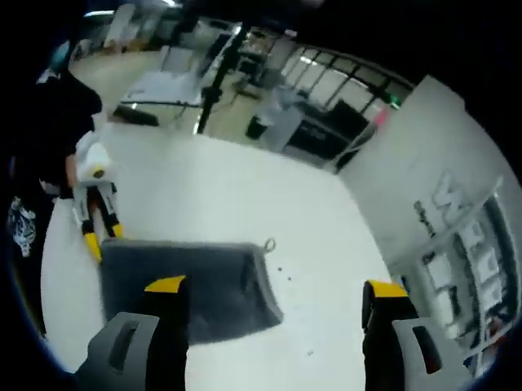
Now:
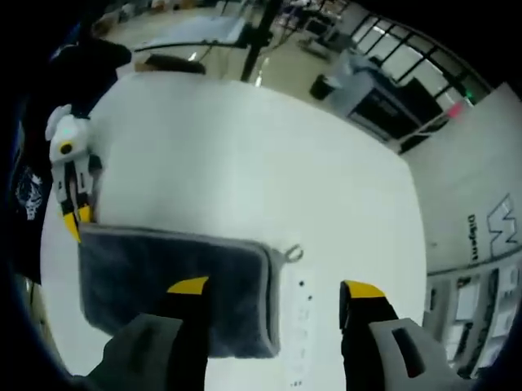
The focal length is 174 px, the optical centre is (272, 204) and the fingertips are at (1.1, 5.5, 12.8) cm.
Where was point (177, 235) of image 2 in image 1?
[179, 243]
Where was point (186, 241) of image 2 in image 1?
[189, 247]
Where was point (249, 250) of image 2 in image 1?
[241, 248]
